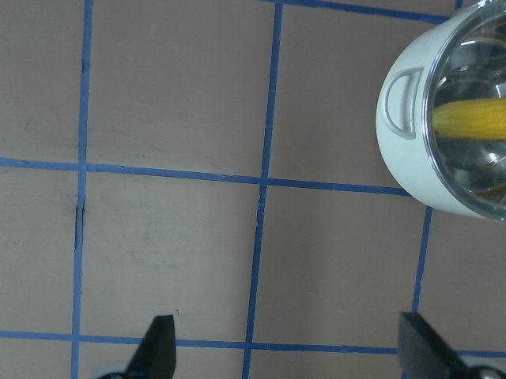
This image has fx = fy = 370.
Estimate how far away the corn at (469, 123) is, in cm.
42.8
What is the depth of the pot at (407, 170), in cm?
42.2
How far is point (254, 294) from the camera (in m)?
0.517
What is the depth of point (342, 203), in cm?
51.1
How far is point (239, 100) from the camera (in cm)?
48.5
